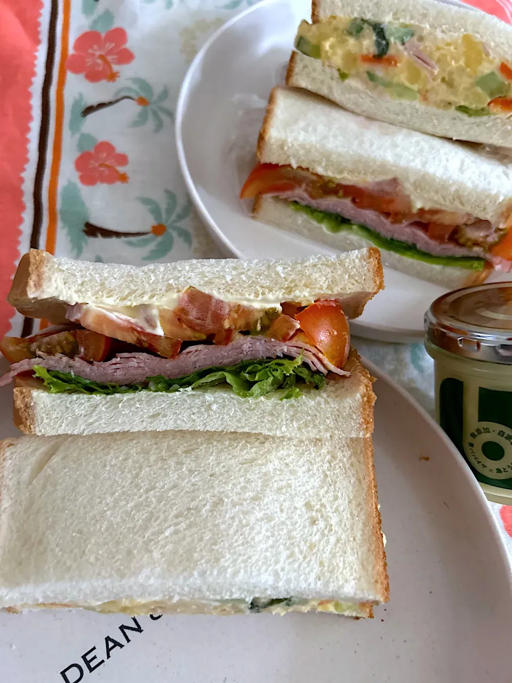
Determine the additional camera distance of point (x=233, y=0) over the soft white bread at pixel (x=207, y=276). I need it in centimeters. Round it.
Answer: 10
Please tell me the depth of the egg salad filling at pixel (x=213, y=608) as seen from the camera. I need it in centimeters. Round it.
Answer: 22
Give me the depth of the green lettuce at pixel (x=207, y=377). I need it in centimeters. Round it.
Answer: 22
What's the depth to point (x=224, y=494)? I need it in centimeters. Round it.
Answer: 22
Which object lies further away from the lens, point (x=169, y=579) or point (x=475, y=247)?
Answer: point (x=475, y=247)
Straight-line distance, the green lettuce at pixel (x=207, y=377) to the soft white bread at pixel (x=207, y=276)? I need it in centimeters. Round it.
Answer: 3
